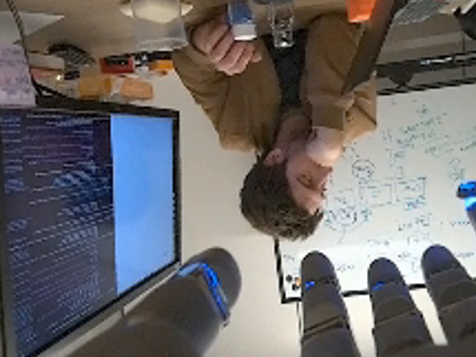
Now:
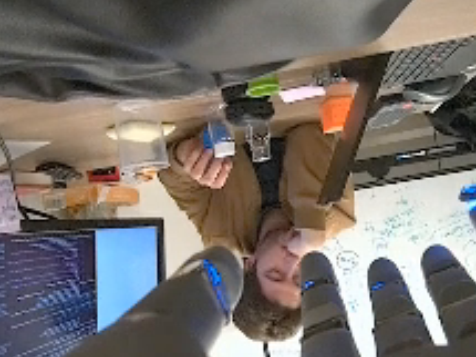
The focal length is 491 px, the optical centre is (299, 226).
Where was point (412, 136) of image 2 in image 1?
[438, 42]
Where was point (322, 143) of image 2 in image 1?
[345, 35]
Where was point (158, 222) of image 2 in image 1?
[174, 115]
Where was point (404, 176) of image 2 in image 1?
[425, 84]
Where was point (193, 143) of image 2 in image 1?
[212, 25]
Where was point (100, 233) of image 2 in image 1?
[116, 119]
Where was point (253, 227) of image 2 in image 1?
[271, 126]
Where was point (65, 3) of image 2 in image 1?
out of view
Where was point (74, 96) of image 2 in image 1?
out of view
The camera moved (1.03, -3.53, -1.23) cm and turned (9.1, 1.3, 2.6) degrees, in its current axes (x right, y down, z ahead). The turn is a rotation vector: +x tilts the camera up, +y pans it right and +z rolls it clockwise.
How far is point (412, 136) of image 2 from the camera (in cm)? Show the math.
In image 1: (438, 42)
Lens distortion: small, but non-square pixels can throw off triangulation
Estimated depth ≈ 210.8 cm
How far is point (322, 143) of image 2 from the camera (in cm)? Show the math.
In image 1: (345, 35)
Lens distortion: small, but non-square pixels can throw off triangulation
Estimated depth ≈ 116.4 cm
